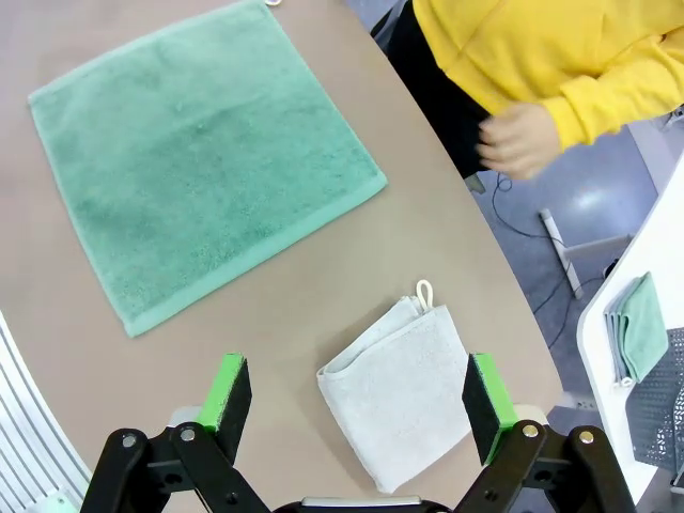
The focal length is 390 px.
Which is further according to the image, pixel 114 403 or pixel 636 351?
pixel 636 351

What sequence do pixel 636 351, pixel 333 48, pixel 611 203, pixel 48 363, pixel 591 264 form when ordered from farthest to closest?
pixel 611 203 → pixel 591 264 → pixel 636 351 → pixel 333 48 → pixel 48 363

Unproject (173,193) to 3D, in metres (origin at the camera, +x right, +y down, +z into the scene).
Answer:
(-0.186, -0.075, 0.391)

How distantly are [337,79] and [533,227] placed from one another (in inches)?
57.72

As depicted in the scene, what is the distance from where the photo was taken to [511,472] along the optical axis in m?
0.076

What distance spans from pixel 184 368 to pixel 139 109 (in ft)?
0.983

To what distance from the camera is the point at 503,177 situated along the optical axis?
1.625 meters

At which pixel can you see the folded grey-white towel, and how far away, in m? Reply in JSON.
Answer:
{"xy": [402, 389], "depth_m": 0.424}

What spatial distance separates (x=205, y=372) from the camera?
0.376 meters

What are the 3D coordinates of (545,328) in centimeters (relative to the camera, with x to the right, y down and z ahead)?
(91.6, 30.0, 159.1)

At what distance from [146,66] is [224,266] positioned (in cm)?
27.5

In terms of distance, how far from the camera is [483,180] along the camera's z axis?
62.22 inches

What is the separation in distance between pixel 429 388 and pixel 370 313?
4.63 inches

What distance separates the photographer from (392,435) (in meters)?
0.403

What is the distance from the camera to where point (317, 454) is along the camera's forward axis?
1.312 feet

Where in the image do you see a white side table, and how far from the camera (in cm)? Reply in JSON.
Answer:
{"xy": [599, 362], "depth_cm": 59.6}

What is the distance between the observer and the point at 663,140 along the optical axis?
2.036 metres

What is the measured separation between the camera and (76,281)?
13.45 inches

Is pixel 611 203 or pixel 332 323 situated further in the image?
pixel 611 203

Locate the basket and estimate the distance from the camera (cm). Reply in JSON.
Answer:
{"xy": [661, 412], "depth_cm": 57.4}
